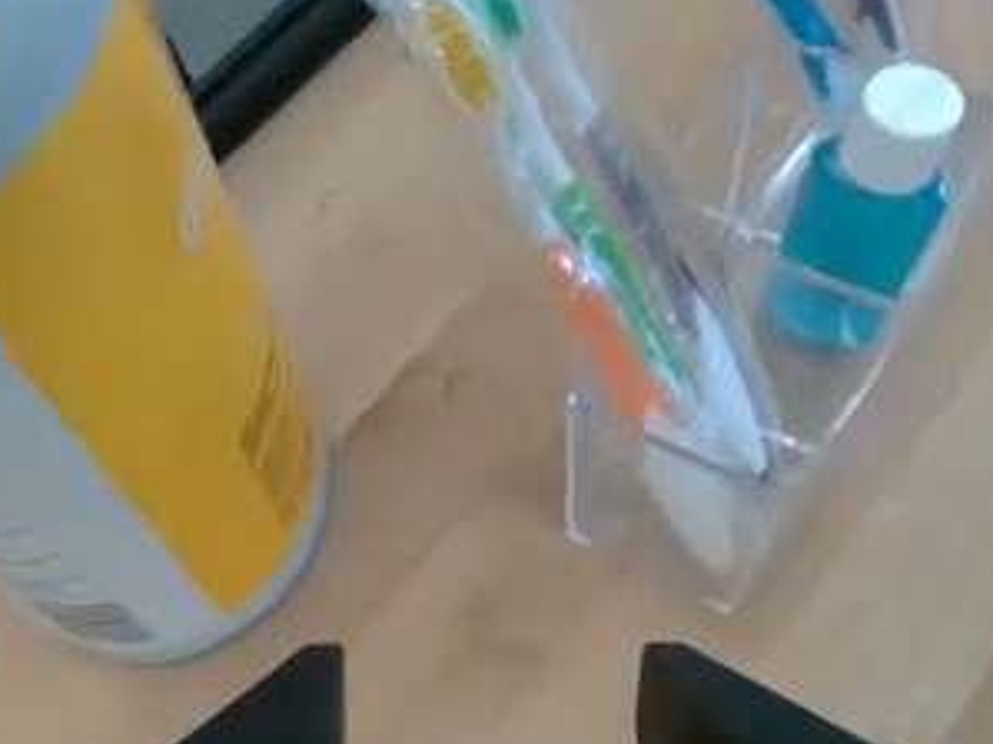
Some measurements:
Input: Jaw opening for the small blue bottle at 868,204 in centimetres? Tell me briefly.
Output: Edge to edge, the small blue bottle at 868,204 spans 3.3 cm.
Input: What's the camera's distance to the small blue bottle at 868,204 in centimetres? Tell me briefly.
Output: From the lens, the small blue bottle at 868,204 is about 26.4 cm away.
